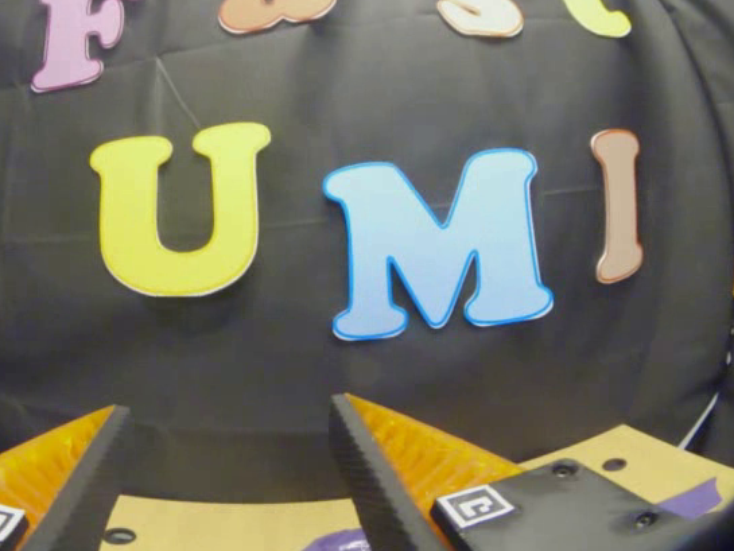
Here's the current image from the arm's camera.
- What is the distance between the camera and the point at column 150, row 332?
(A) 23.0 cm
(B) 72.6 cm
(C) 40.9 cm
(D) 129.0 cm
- (B) 72.6 cm
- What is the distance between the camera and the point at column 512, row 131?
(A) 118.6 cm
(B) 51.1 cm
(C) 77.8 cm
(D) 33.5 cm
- (C) 77.8 cm
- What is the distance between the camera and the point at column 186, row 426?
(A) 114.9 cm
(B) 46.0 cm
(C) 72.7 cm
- (C) 72.7 cm
